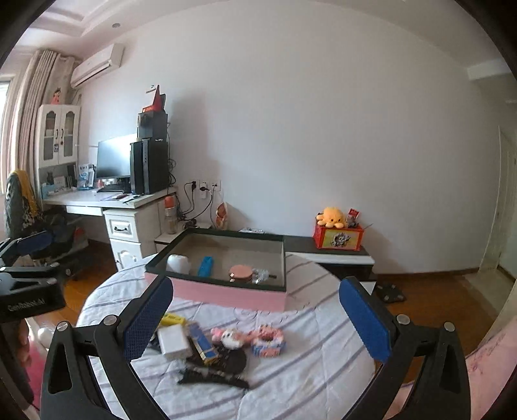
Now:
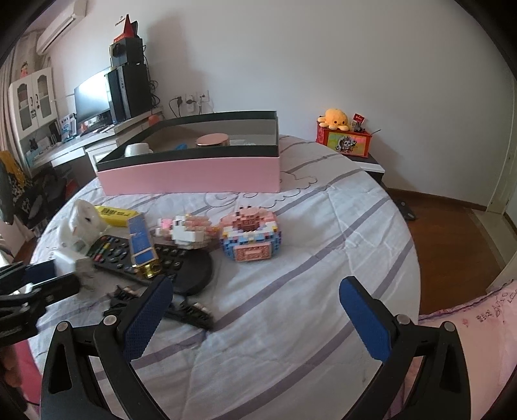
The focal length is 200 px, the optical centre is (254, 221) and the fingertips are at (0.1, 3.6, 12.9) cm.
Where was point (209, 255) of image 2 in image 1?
[244, 352]
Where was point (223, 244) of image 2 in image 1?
[253, 348]
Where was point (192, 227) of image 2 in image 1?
[236, 338]
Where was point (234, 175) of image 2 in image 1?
[254, 300]
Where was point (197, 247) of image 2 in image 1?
[237, 348]
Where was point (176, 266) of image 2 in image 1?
[226, 358]
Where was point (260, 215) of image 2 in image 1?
[274, 332]
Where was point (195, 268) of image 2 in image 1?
[237, 360]
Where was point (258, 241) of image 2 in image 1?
[273, 347]
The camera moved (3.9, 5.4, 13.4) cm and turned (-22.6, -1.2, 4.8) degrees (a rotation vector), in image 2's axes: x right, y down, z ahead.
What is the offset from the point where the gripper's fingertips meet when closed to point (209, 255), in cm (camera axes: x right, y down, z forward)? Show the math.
Match in image 1: (244, 352)
Lens distortion: noticeable, but triangulation still works here
Without the rotation = (244, 352) rotated by (22.6, 1.2, -4.8) degrees = (256, 259)
Disparity in x = 256 − 209 = 47 px
Pixels from centre = 256 − 254 = 2 px
Depth = (focal length × move right − pixels from centre × move ahead) ÷ disparity = (200 × 3.9 − 2 × 13.4) ÷ 47 = (780 − 26.8) ÷ 47 = 753.2 ÷ 47 = 16.0 cm
Right of the camera = (x − centre x) × depth ÷ focal length = (209 − 254) × 16.0 ÷ 200 = -3.6 cm
Down from the camera = (y − centre y) × depth ÷ focal length = (255 − 221) × 16.0 ÷ 200 = 2.7 cm
Offset = (right, down, depth) − fingertips = (-3.6, 2.7, 16.0) − (0.1, 3.6, 12.9) = (-3.7, -0.9, 3.1) cm
Would closing now pinch that exact spot? no
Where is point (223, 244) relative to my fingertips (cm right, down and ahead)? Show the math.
Match in image 1: (253, 348)
Lens distortion: noticeable, but triangulation still works here
Without the rotation = (253, 348) rotated by (22.6, 1.2, -4.8) degrees = (263, 255)
Disparity in x = 263 − 223 = 40 px
Pixels from centre = 263 − 254 = 9 px
Depth = (focal length × move right − pixels from centre × move ahead) ÷ disparity = (200 × 3.9 − 9 × 13.4) ÷ 40 = (780 − 120.6) ÷ 40 = 659.4 ÷ 40 = 16.5 cm
Right of the camera = (x − centre x) × depth ÷ focal length = (223 − 254) × 16.5 ÷ 200 = -2.6 cm
Down from the camera = (y − centre y) × depth ÷ focal length = (244 − 221) × 16.5 ÷ 200 = 1.9 cm
Offset = (right, down, depth) − fingertips = (-2.6, 1.9, 16.5) − (0.1, 3.6, 12.9) = (-2.7, -1.7, 3.6) cm
Would closing now pinch that exact spot? no
